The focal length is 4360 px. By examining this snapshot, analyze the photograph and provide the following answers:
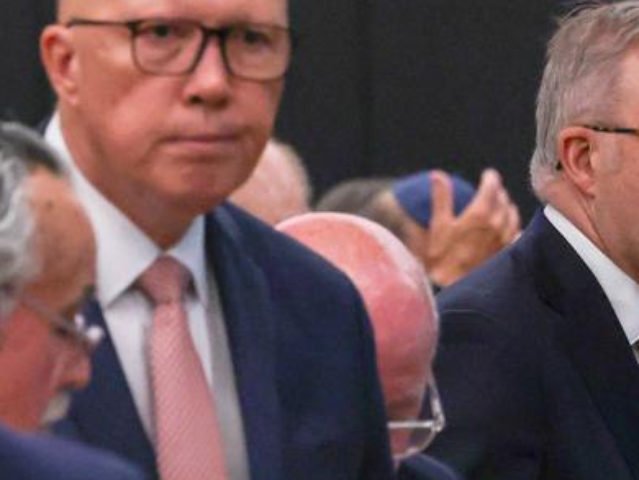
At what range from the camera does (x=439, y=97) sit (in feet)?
39.3

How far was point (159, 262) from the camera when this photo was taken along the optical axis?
4.31 meters

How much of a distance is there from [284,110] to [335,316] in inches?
291

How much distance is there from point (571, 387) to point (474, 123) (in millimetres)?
6480

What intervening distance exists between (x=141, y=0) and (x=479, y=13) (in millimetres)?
7706

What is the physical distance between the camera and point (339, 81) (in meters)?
11.9

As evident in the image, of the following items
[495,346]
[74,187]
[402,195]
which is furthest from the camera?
[402,195]

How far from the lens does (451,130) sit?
1201 centimetres

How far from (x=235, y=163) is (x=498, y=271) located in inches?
61.7

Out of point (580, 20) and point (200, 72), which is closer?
point (200, 72)

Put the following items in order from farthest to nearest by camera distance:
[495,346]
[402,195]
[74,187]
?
[402,195] → [495,346] → [74,187]

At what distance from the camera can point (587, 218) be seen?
5.87m

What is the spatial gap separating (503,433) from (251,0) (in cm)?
131

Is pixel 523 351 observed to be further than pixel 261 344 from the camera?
Yes

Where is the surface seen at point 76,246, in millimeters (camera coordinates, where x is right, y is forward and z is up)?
(-211, 3779, -6)

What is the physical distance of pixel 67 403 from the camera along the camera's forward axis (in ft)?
13.3

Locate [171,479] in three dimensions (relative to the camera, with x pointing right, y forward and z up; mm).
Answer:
(-141, 4157, -228)

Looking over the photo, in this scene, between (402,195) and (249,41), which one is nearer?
(249,41)

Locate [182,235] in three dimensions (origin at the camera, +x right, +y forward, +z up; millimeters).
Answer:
(-136, 4336, 5)

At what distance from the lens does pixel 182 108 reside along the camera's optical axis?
13.7ft

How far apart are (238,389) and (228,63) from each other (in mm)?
321

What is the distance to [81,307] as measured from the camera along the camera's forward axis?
3.87 meters

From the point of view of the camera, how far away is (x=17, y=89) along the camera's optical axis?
37.1 ft
